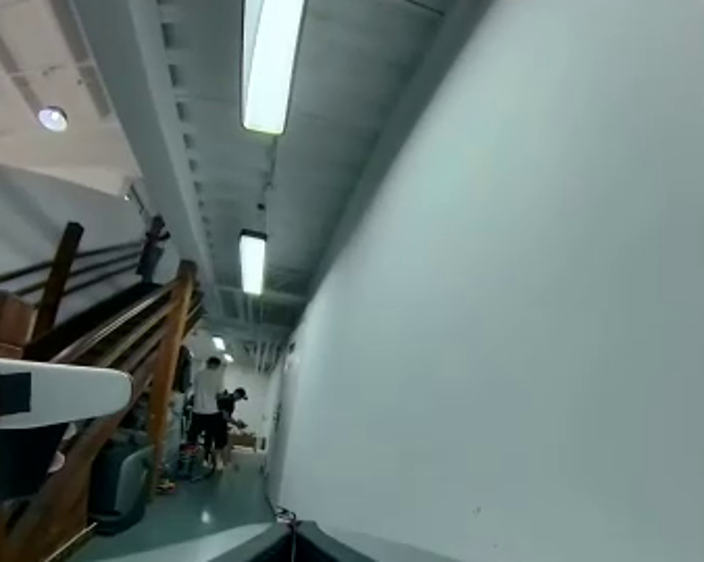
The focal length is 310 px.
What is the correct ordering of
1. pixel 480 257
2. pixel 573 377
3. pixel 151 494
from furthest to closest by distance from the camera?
pixel 151 494 → pixel 480 257 → pixel 573 377

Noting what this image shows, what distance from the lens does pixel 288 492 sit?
1.885 metres

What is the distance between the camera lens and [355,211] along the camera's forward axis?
6.513 ft

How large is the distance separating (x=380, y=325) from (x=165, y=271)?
442.2 cm

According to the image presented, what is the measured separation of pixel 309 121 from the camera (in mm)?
1734

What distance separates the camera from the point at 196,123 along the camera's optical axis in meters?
1.740

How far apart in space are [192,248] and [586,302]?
286.0 centimetres

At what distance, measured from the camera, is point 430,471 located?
0.575 m

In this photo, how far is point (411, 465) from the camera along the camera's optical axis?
64.8 centimetres

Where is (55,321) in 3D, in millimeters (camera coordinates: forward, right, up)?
(2388, -3004, -213)

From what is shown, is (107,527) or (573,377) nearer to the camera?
(573,377)

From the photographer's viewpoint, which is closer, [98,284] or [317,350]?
[317,350]

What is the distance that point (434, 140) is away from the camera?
1.035 metres

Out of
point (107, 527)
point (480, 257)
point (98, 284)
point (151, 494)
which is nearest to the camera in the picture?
point (480, 257)

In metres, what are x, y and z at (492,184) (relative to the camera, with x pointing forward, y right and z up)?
(0.670, 0.294, 0.211)

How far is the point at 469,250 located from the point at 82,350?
160.6cm

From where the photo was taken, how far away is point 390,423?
0.818 metres

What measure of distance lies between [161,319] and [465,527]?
2.730 m

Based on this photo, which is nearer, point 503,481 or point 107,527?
point 503,481

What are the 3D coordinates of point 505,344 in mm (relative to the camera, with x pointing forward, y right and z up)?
(513, 262, -96)

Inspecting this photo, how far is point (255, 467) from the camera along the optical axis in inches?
149.36

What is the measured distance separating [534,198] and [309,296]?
283.3cm

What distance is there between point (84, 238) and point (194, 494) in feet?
10.415
